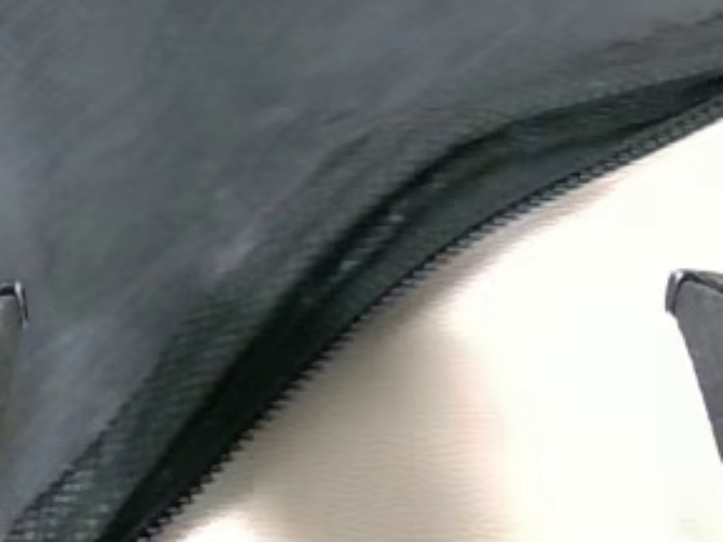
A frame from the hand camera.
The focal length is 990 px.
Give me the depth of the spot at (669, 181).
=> 138 millimeters
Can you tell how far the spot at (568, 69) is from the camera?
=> 141 millimeters
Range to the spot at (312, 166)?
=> 139 millimeters
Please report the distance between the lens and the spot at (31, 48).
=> 148 millimeters
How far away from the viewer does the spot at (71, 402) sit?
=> 130 millimeters
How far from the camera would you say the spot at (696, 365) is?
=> 107 millimeters
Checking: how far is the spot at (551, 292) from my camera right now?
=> 134 millimeters
